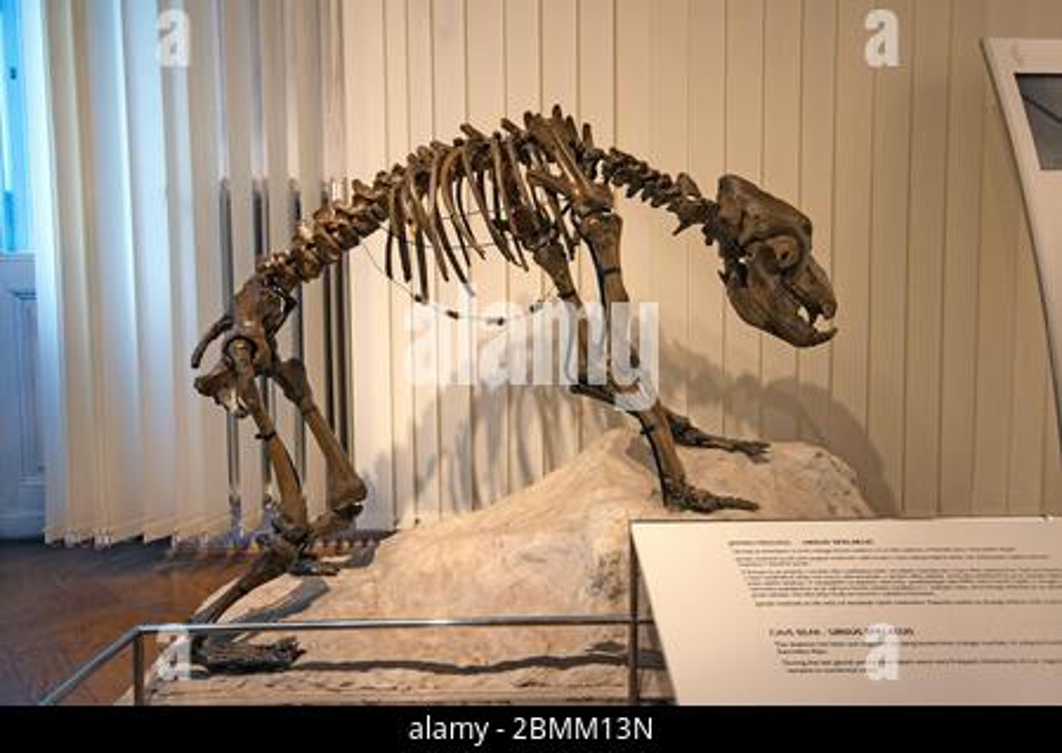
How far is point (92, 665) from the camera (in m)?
1.172
